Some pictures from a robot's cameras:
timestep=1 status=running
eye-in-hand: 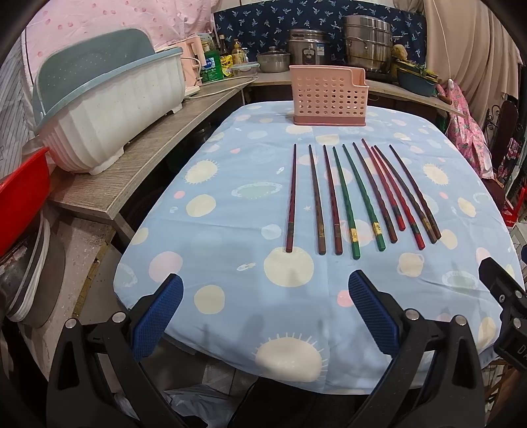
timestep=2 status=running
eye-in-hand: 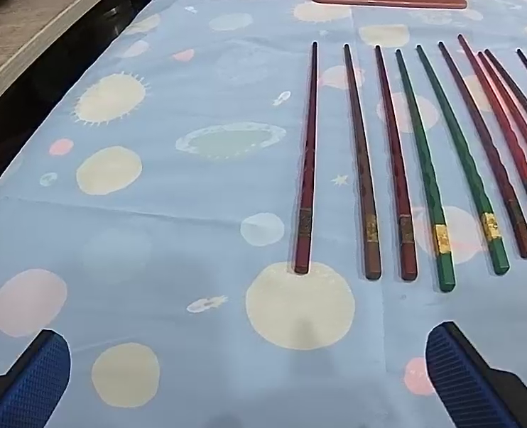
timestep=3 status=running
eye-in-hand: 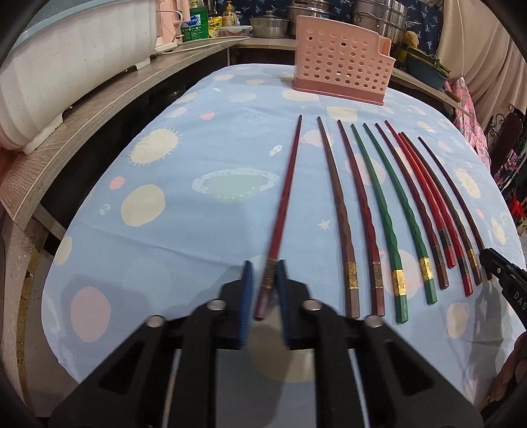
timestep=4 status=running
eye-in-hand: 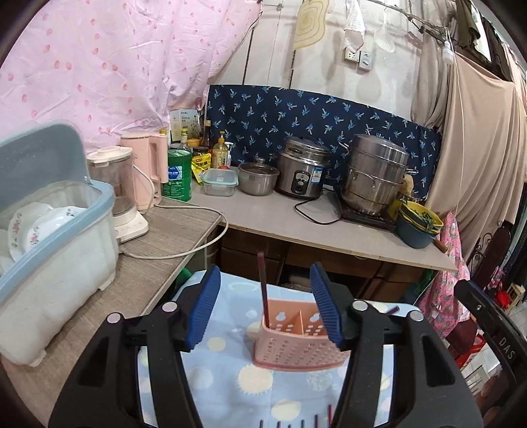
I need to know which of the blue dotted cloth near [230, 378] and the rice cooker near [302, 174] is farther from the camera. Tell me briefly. the rice cooker
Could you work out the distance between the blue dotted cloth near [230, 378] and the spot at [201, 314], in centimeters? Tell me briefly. approx 30.7 centimeters
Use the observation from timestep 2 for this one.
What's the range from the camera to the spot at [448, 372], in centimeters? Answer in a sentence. That's 9.9 centimeters.
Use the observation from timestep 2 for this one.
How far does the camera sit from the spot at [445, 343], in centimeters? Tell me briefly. Around 10.3 centimeters.
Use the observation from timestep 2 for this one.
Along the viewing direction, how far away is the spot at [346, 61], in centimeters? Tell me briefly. Somewhere near 35.5 centimeters.
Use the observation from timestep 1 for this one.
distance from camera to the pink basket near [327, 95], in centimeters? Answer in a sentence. I'd say 38.8 centimeters.
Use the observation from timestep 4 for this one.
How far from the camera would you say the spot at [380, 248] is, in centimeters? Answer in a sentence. It's roughly 66.7 centimeters from the lens.
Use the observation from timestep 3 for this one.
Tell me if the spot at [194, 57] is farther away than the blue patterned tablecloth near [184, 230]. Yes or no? yes
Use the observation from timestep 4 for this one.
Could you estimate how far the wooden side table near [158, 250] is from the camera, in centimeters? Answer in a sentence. It's roughly 44.3 centimeters from the lens.
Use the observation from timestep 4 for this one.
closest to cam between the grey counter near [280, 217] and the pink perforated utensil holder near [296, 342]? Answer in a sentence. The closer one is the pink perforated utensil holder.
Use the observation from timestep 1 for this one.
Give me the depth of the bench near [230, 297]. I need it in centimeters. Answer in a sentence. The depth is 19.7 centimeters.
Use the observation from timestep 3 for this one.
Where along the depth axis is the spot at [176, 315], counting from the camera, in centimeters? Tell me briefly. Roughly 10.8 centimeters from the viewpoint.
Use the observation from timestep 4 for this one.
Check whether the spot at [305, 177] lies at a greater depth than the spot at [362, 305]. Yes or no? yes
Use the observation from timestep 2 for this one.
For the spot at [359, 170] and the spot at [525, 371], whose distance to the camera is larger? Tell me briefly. Probably the spot at [359, 170].
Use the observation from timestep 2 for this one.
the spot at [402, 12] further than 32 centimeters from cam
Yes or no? yes
